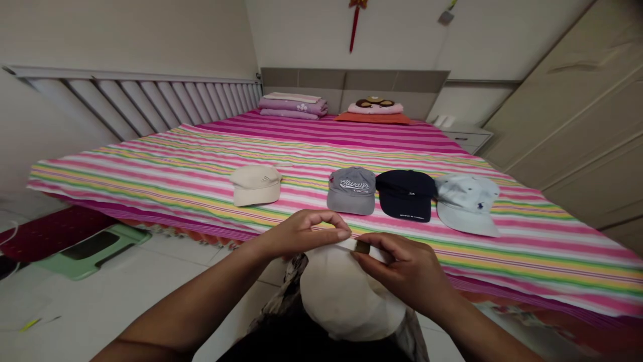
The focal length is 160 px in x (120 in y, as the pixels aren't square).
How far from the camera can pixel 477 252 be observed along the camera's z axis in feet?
1.29

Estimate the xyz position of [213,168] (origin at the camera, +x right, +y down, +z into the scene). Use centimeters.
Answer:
(-44.4, -8.3, 69.7)

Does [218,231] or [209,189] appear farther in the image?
[218,231]

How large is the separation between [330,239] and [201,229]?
741 millimetres

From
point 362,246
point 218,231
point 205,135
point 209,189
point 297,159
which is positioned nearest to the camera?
point 362,246

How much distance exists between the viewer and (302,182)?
0.64m

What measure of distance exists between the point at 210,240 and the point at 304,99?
1.75m

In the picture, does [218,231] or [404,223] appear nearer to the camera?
[404,223]

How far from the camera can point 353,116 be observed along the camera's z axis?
61.39 inches

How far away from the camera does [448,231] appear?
1.487 feet

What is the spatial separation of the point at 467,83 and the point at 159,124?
8.784 feet

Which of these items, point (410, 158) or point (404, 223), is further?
point (410, 158)

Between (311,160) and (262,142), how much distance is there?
1.376 ft

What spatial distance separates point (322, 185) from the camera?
2.014 ft

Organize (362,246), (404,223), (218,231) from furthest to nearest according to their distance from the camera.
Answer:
(218,231) → (404,223) → (362,246)

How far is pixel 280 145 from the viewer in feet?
3.14

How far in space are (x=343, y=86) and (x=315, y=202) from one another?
1979mm

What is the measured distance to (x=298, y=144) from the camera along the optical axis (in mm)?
977

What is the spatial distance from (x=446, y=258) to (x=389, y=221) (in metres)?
0.17

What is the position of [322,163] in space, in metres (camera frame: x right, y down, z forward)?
(0.040, -0.128, 0.772)

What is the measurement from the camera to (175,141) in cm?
95.6

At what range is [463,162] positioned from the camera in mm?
824

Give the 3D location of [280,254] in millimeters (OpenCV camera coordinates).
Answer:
(-39, 109, 181)
